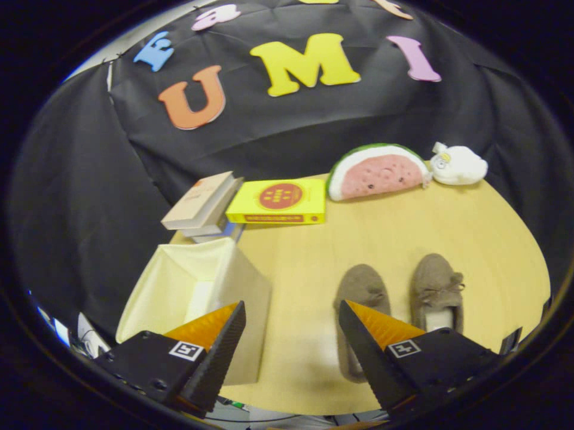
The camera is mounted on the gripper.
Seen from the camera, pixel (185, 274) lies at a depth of 36 cm.
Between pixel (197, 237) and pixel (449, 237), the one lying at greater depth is pixel (197, 237).
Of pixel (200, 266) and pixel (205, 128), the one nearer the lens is pixel (200, 266).
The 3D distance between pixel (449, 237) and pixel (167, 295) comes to 62 cm.
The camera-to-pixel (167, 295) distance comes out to 29 cm.
